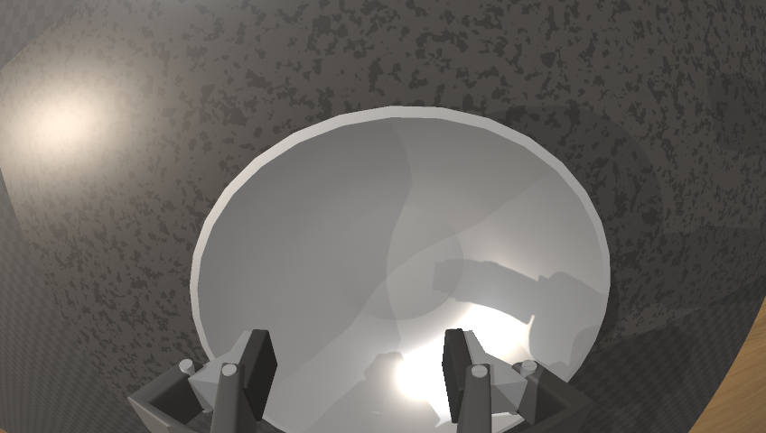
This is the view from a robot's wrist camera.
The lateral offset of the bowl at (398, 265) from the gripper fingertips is 0.6 inches to the right.
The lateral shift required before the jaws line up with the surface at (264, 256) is 1.6 inches to the left.
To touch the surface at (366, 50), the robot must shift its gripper 0.1 inches to the right, 3.8 inches up and 2.5 inches forward.
